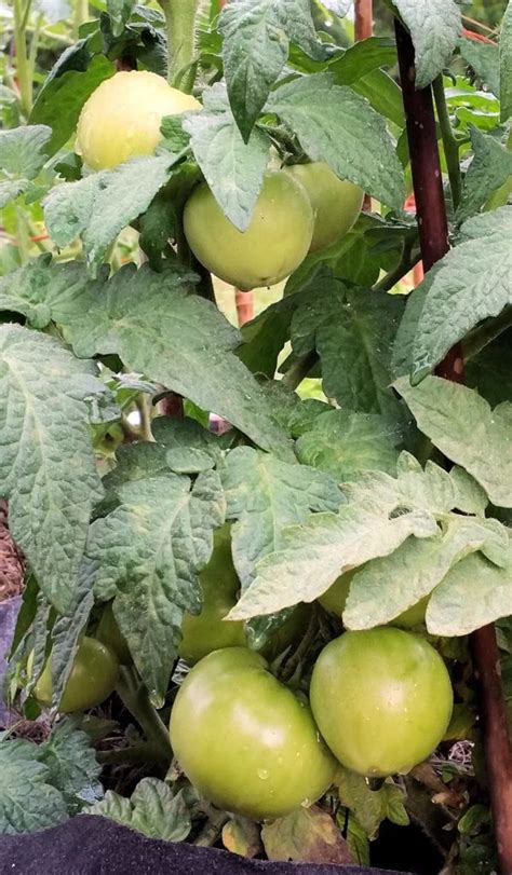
How much is the width of the unripe tomato at [247, 738], in m? Just the number.
0.080
Give the depth of the unripe tomato at [247, 738] relative to the camera. Give it in m. Just the number.
0.632
